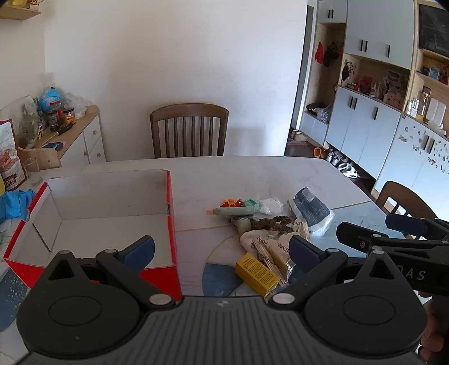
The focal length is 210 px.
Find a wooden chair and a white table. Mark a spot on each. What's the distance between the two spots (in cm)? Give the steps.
Wooden chair: pixel (189, 111), depth: about 113.9 cm
White table: pixel (238, 174), depth: about 60.4 cm
Gap in the image plane: about 46.3 cm
Depth gap = 113.9 - 60.4 = 53.5 cm
Straight-line distance = sqrt(gap in the image plane^2 + depth gap^2) = sqrt(46.3^2 + 53.5^2) = 70.8 cm
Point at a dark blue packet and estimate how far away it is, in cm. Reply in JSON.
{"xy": [310, 209], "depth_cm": 43.3}
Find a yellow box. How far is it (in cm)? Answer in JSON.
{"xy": [257, 274], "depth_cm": 30.6}
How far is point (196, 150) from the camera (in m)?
1.306
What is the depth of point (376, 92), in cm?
186.3
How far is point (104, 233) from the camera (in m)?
0.376
